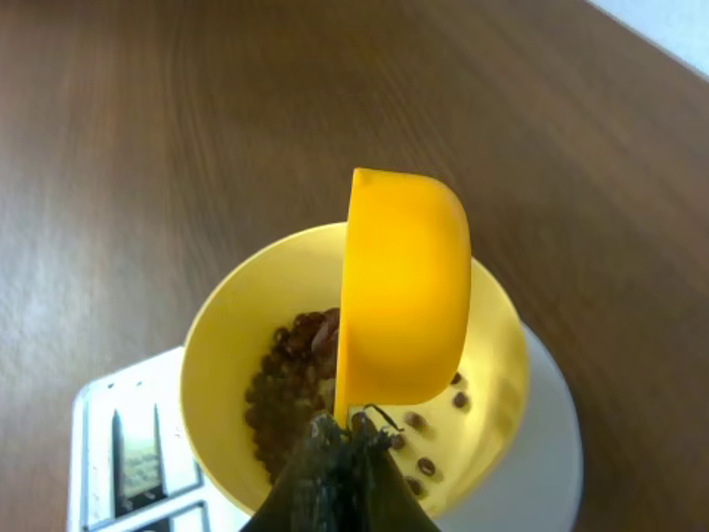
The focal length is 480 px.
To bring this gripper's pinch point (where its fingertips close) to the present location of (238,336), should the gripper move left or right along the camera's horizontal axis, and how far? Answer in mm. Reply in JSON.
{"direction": "left", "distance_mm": 46}

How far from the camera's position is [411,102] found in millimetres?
401

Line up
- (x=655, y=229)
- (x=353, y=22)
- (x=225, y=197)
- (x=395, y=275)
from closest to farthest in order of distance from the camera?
(x=395, y=275), (x=655, y=229), (x=225, y=197), (x=353, y=22)

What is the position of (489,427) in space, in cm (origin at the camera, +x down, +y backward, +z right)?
(5.6, -16.7, 4.7)

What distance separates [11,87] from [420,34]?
1.393 feet

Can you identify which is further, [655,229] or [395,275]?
[655,229]

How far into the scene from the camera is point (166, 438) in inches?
8.58

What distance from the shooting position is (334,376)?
7.97 inches

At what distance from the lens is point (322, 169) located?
1.172ft

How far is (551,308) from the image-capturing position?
0.266 m

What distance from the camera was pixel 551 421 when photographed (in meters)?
0.188

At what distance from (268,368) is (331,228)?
6.5cm

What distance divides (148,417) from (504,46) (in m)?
0.425

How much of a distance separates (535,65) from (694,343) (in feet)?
0.908

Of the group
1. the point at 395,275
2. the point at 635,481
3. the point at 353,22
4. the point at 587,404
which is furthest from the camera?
the point at 353,22

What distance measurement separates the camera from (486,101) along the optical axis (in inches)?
15.46

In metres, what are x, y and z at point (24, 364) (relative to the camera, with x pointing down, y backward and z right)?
(0.057, -0.274, -0.193)

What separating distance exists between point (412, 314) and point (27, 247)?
338mm

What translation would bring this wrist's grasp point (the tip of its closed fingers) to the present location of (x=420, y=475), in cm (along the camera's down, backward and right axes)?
(4.3, -8.3, 2.6)

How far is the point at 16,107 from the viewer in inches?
18.23

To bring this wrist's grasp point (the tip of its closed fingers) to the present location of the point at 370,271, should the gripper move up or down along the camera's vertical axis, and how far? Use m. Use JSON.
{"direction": "up", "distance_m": 0.034}

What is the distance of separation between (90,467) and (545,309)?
0.242 m

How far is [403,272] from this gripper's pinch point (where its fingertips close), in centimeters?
3.7

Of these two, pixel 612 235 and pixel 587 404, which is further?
pixel 612 235

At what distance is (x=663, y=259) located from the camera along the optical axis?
0.280m

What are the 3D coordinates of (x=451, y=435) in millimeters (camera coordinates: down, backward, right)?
(65, -186, 37)

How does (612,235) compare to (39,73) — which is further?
(39,73)
